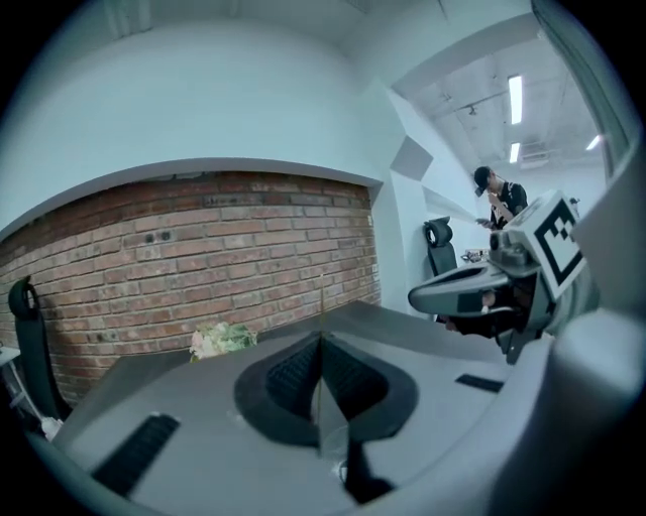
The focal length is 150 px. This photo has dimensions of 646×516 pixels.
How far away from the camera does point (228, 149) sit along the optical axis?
403mm

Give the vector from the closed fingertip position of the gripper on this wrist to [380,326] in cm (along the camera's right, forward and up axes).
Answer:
(20.9, 41.1, -20.2)

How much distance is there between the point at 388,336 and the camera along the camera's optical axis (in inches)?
17.66

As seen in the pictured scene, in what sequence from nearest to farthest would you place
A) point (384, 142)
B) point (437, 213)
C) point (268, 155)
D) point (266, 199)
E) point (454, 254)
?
point (268, 155), point (266, 199), point (384, 142), point (454, 254), point (437, 213)

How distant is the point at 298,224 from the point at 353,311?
483 mm

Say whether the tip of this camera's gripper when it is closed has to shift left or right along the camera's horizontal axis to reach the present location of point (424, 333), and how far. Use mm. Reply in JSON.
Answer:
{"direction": "right", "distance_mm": 327}

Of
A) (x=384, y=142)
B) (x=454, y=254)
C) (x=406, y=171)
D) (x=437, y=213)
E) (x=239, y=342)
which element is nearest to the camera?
(x=239, y=342)

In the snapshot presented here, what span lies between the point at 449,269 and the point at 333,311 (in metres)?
0.798

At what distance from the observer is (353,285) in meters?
0.837

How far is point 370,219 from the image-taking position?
0.920 metres

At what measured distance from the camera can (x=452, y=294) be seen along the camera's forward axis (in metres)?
0.116

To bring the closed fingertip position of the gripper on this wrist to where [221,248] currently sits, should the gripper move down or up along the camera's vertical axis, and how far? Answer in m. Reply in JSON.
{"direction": "up", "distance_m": 0.090}

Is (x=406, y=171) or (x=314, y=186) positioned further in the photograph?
(x=406, y=171)

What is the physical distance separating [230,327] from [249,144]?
630mm

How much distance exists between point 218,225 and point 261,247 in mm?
192

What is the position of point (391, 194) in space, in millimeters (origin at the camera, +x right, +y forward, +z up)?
(392, 783, 365)

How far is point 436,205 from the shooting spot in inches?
57.38

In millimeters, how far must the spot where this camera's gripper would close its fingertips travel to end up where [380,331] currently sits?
476

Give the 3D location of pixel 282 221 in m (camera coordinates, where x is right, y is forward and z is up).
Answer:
(-0.175, 0.641, 0.161)

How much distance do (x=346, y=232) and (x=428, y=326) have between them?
58.6 centimetres

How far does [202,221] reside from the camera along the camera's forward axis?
0.479 meters

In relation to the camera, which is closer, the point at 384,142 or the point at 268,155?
the point at 268,155

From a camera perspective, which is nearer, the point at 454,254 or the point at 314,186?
the point at 314,186

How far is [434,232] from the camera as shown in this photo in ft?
2.608

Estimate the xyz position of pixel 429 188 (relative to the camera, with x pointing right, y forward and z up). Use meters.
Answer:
(0.933, 1.094, 0.602)

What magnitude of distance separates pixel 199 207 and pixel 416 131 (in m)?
1.213

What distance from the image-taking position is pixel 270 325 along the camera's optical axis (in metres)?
0.599
